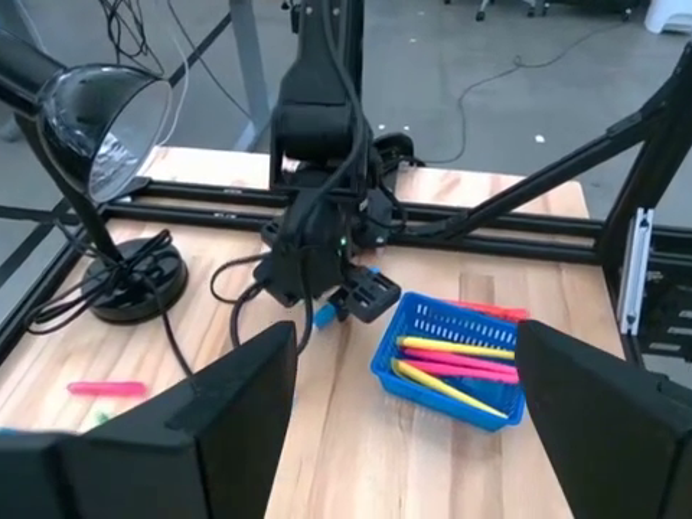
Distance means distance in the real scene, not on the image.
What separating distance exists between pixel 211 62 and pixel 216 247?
2.527 m

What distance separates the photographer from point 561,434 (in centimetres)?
8.5

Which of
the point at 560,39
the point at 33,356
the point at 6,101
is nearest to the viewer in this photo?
the point at 6,101

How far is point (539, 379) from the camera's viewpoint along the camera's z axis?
9.3cm

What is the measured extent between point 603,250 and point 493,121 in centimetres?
194.7

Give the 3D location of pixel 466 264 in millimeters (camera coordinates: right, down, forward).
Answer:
(165, 7, 633)

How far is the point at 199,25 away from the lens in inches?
124.14

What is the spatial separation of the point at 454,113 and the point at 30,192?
2.051 metres

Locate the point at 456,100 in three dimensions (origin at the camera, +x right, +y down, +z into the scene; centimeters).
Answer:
(60.4, -87.0, 252.6)

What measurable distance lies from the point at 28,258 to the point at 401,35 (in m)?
2.502

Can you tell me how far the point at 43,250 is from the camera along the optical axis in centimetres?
187.2

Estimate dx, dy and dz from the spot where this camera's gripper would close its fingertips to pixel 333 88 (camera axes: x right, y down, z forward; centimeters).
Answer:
(-2.5, -16.5, 28.8)

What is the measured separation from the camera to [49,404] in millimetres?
520

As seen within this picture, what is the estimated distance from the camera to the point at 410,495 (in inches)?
17.37

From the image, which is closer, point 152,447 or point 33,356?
point 152,447

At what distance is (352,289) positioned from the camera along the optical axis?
19.67 inches

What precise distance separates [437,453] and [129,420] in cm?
45.6

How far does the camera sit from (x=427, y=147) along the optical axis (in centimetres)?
224.5

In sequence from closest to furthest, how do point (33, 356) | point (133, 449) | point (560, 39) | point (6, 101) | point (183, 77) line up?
point (133, 449), point (6, 101), point (33, 356), point (183, 77), point (560, 39)

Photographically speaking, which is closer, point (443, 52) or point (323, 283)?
point (323, 283)

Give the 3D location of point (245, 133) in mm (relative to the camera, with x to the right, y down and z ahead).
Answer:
(-488, -617, 2312)

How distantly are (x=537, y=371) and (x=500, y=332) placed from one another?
436 millimetres

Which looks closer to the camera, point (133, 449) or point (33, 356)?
point (133, 449)

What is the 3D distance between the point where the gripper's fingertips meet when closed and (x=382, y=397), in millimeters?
422

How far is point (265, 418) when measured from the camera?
8.3 cm

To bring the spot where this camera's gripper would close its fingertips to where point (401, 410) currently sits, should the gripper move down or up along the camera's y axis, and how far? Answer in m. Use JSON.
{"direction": "down", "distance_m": 0.142}

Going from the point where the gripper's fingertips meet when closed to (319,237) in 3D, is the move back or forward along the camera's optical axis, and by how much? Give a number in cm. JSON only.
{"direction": "forward", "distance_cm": 31.0}
